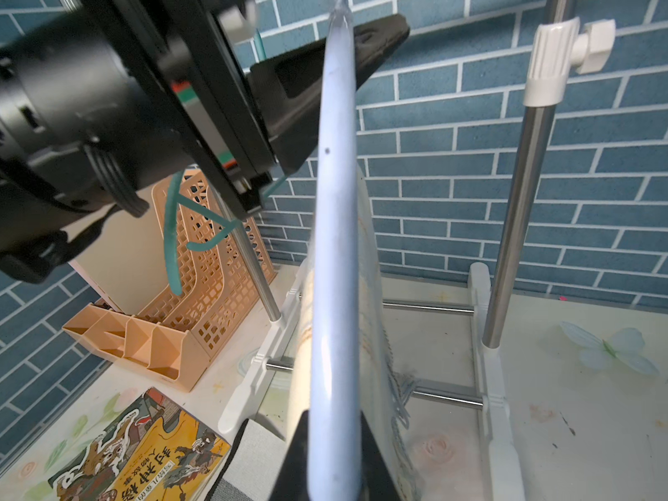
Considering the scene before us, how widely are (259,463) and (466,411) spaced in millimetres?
310

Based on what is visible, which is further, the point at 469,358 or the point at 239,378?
the point at 239,378

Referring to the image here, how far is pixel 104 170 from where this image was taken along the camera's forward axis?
0.103 meters

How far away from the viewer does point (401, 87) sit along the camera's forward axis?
45.8cm

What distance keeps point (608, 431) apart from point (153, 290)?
80.7cm

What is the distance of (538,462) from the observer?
1.171 ft

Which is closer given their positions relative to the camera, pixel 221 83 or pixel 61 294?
pixel 221 83

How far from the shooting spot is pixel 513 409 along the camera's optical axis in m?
0.408

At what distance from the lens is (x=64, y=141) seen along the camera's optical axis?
0.100 metres

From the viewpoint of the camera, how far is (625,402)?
39.4 cm

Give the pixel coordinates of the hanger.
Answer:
[334,217]

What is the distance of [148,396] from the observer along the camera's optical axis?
50.7 cm

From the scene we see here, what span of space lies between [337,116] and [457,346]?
51.0 cm

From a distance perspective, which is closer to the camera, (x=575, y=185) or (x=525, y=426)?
(x=525, y=426)

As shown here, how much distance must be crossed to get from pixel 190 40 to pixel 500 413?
461mm

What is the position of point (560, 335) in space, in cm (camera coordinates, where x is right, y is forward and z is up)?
(38.0, 48.3, -13.4)

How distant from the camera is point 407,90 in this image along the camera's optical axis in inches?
18.00

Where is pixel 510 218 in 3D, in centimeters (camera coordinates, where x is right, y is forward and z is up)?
(18.6, 30.5, 3.1)
